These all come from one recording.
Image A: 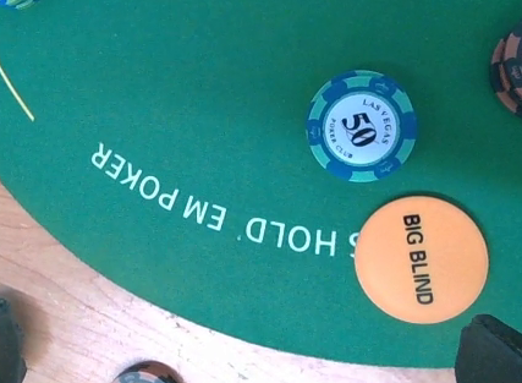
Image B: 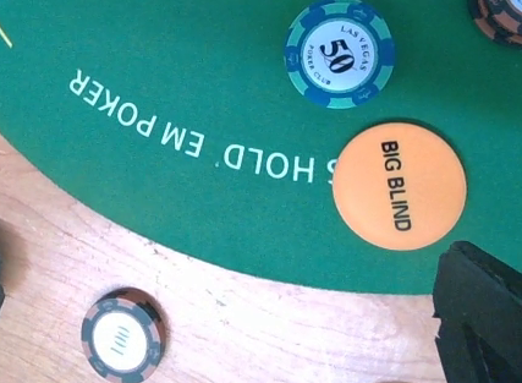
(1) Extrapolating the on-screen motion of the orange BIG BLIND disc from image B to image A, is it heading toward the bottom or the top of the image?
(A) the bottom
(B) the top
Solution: A
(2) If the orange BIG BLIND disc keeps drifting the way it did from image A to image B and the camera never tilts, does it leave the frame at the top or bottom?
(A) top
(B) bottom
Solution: A
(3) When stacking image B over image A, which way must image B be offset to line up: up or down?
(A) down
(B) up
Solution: A
